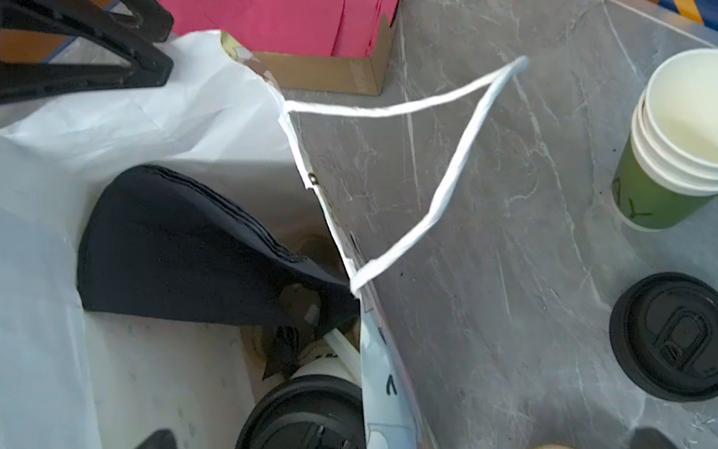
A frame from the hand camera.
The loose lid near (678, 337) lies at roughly 33.9 cm from the camera.
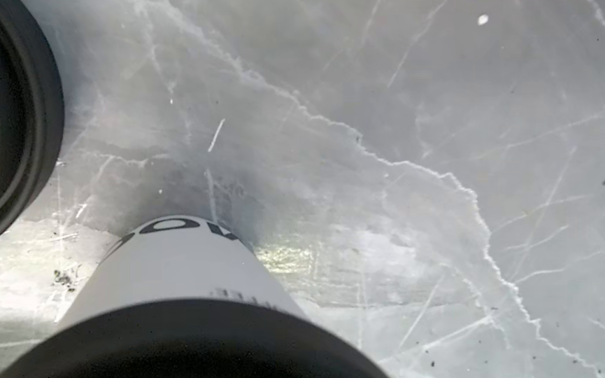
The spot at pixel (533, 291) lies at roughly 21.5 cm from the camera.
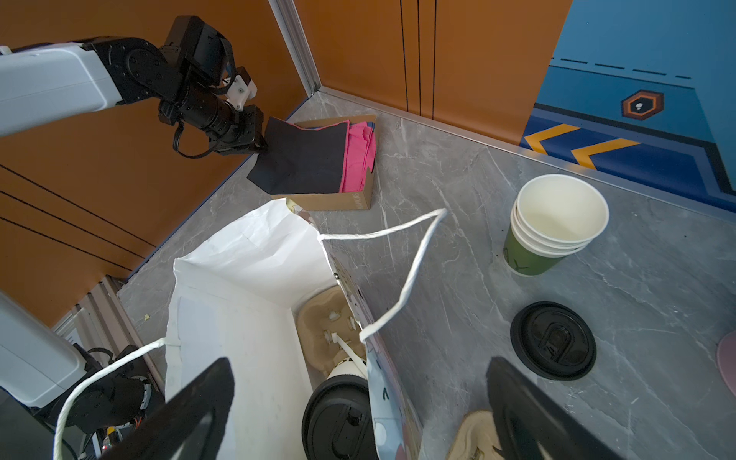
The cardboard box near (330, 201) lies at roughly 51.9 cm from the camera.
